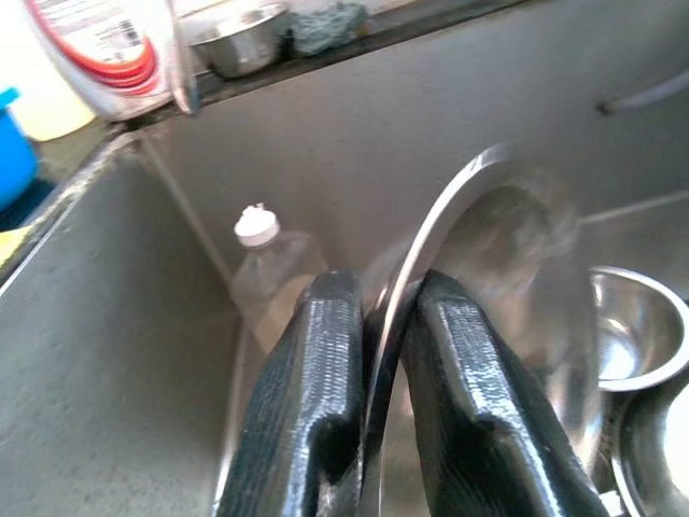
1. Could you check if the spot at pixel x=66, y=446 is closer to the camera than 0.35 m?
Yes.
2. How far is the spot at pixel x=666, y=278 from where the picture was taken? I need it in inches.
Close to 14.3 in.
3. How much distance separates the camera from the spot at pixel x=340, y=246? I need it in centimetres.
Maybe 42.3 cm.
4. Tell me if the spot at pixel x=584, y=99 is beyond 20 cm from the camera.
Yes.
